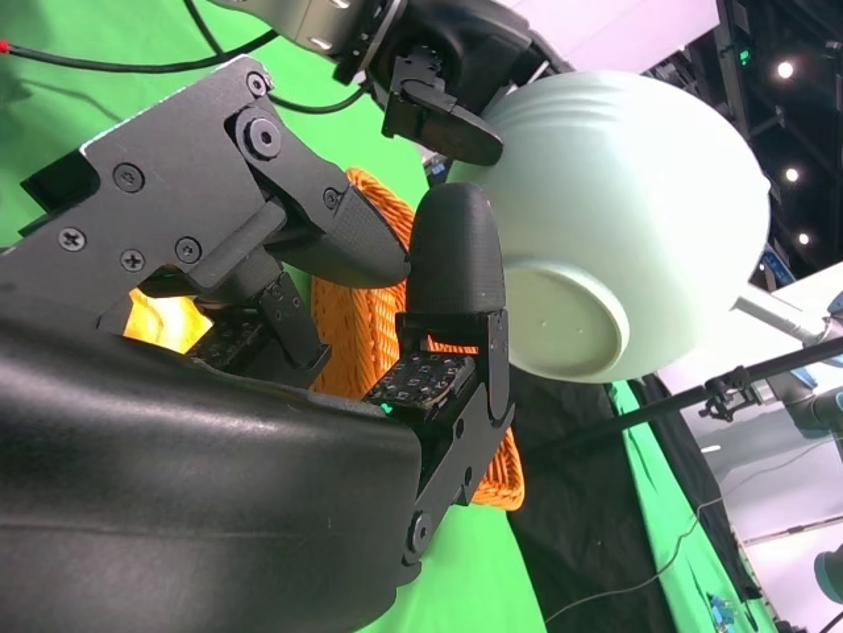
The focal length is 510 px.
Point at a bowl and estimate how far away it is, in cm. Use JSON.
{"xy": [621, 252], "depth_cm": 24.9}
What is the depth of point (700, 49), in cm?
498.8
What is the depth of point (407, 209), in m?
0.522
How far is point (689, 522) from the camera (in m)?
0.905
